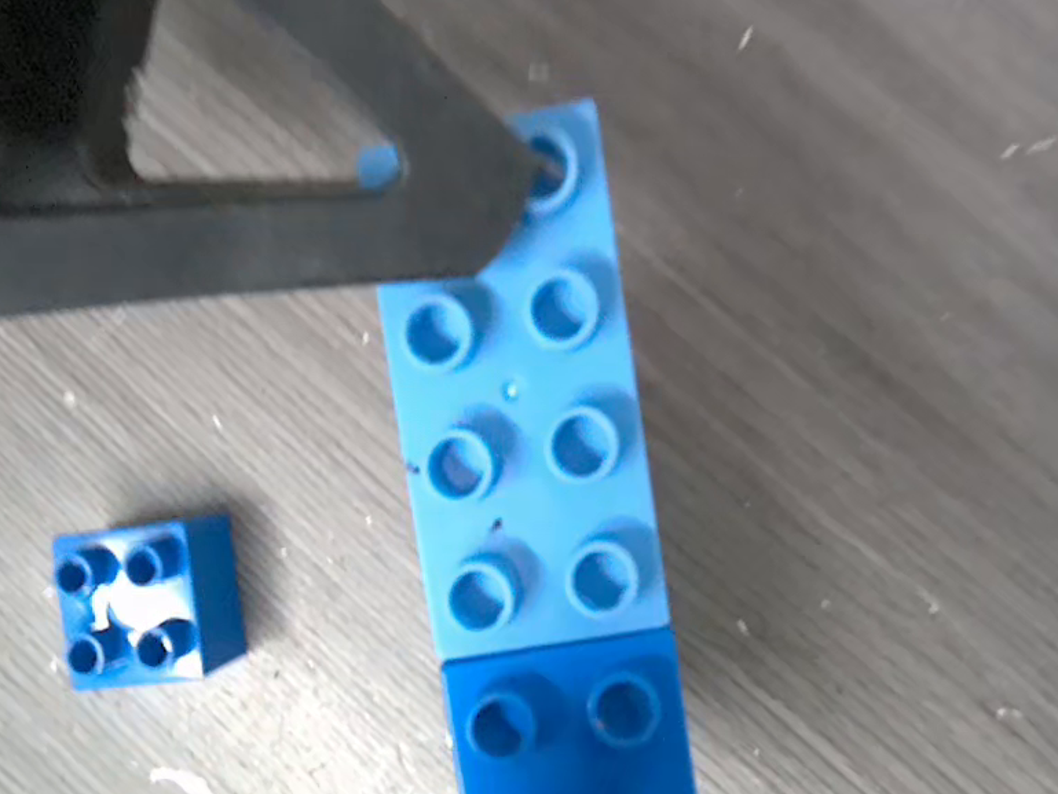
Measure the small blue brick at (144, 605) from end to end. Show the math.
Physical size ~ 3.6 cm
Edges: (61, 616), (237, 594)
Size in the image = sqrt((237 - 61)**2 + (616 - 594)**2) = 177 px
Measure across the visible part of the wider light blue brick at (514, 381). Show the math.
Physical size ~ 3.0 cm
Edges: (395, 399), (633, 364)
Size in the image = sqrt((633 - 395)**2 + (399 - 364)**2) = 241 px
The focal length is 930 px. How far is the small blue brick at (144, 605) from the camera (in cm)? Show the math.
Depth = focal length * physical size / size in the image = 930 * 3.6 / 177 = 18.9 cm
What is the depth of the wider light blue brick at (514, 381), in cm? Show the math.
Depth = focal length * physical size / size in the image = 930 * 3.0 / 241 = 11.6 cm
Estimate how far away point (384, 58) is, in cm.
9.6
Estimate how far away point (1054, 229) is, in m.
0.18
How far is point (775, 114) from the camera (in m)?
0.18
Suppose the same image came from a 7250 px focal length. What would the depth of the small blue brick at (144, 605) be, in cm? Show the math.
Depth = focal length * physical size / size in the image = 7250 * 3.6 / 177 = 147.5 cm
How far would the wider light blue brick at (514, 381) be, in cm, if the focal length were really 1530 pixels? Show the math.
Depth = focal length * physical size / size in the image = 1530 * 3.0 / 241 = 19.0 cm
